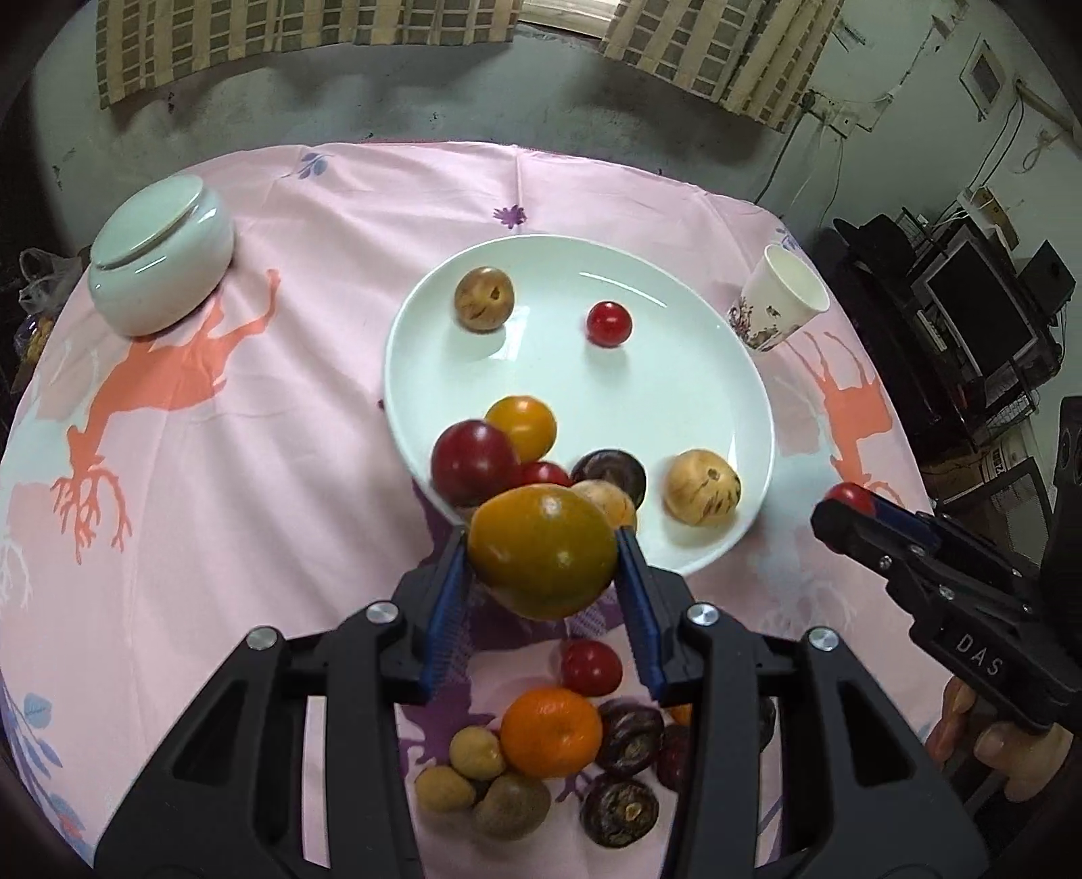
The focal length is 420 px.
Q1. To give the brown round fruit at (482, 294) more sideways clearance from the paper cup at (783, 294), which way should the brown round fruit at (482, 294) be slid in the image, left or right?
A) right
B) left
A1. B

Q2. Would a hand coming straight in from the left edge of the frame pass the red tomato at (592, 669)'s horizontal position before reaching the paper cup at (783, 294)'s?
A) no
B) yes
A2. B

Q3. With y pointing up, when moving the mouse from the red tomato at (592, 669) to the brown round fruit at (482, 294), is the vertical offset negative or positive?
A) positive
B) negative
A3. A

